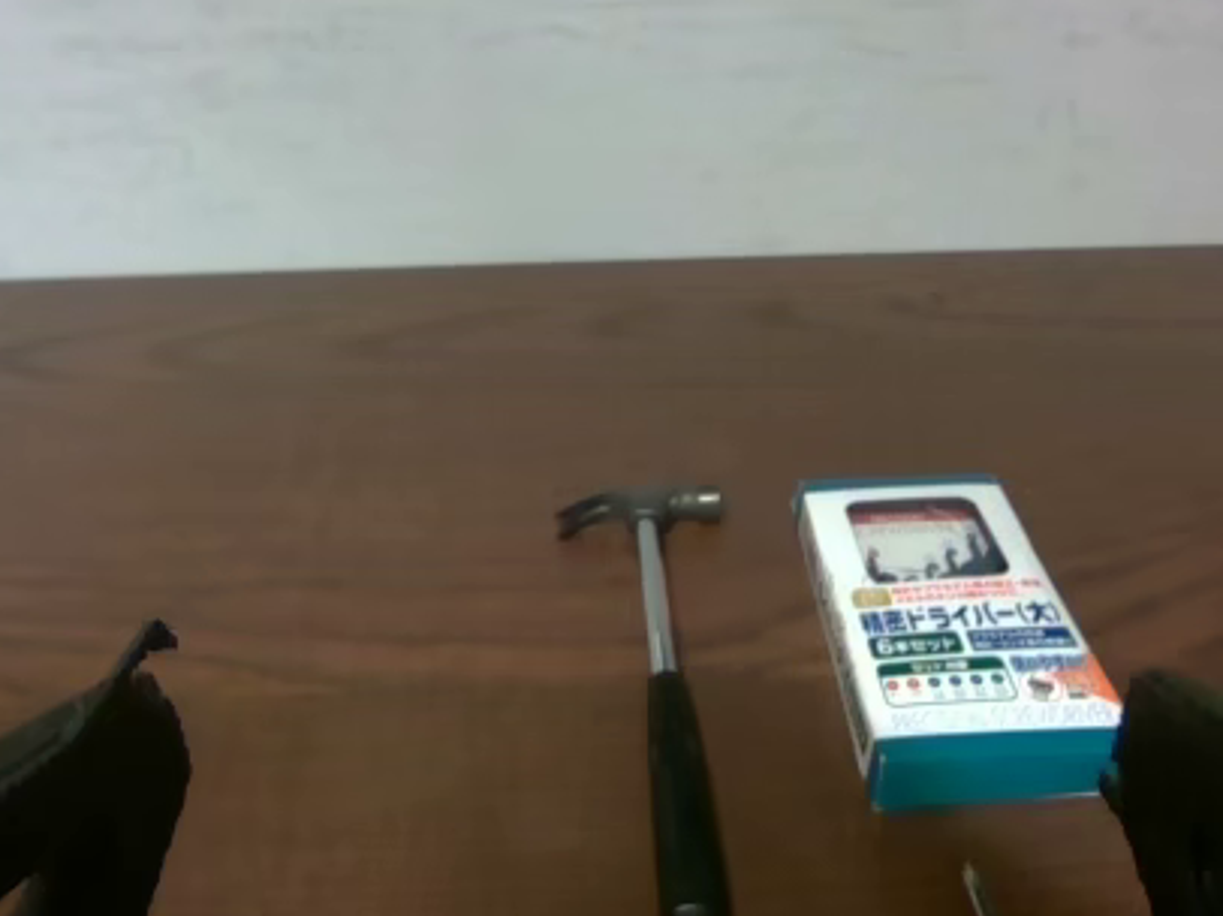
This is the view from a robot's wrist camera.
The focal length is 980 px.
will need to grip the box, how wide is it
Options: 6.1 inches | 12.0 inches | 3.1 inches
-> 3.1 inches
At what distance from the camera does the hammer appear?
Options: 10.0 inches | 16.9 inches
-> 10.0 inches
